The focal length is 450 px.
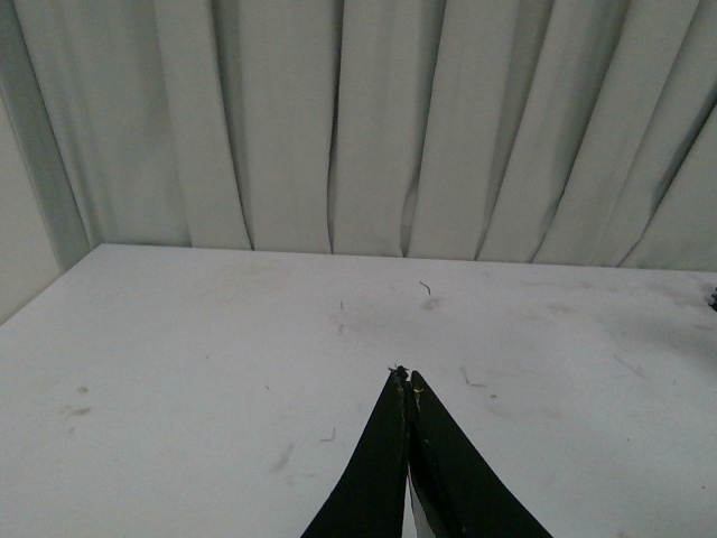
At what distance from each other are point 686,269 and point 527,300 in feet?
0.989

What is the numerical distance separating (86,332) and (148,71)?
326mm

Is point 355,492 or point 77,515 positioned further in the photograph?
point 77,515

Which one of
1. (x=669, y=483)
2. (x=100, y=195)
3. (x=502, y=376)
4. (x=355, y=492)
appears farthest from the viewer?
(x=100, y=195)

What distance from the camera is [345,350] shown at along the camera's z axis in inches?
20.28

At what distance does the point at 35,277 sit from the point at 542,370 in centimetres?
64.8

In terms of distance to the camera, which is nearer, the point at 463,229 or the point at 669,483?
the point at 669,483

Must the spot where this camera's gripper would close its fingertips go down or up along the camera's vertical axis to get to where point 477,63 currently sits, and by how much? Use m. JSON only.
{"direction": "up", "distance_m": 0.267}

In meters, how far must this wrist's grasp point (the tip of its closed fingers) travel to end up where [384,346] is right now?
0.427

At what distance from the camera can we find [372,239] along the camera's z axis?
2.241ft

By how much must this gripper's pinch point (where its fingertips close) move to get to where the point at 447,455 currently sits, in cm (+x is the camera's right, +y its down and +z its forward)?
(0.6, 0.8, -2.9)

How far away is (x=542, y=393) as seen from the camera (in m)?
0.466

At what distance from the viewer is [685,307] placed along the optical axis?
24.22 inches

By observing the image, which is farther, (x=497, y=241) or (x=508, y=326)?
(x=497, y=241)

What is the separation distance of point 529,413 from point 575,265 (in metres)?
0.345

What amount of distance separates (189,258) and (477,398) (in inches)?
18.28

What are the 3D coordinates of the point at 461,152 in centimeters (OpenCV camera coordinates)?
(13.4, -16.0, 58.4)

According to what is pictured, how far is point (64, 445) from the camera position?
1.276 ft

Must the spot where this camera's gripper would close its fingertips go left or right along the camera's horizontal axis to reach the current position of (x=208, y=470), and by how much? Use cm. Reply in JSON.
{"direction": "left", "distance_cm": 13.5}

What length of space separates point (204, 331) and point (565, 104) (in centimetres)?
52.1

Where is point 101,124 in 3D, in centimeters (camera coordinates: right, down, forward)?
(-34.0, -19.9, 58.7)

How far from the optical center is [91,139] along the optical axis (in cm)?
60.0

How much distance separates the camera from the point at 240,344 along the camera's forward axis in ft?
1.702

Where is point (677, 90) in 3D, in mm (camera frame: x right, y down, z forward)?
(381, -221, 529)

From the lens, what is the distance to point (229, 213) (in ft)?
2.165

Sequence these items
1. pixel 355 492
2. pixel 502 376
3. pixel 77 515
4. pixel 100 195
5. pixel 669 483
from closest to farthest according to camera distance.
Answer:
1. pixel 355 492
2. pixel 77 515
3. pixel 669 483
4. pixel 502 376
5. pixel 100 195

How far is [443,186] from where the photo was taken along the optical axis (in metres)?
0.616
